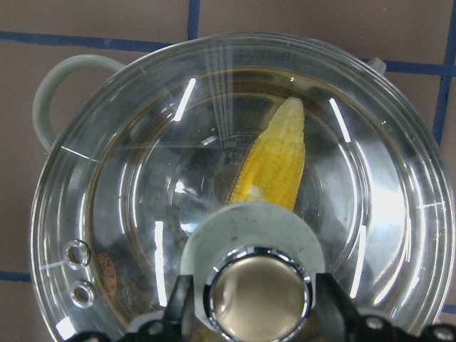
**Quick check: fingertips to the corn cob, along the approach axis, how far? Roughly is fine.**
roughly 8 cm

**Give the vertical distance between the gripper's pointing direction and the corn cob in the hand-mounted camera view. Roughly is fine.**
up 5 cm

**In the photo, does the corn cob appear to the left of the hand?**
nope

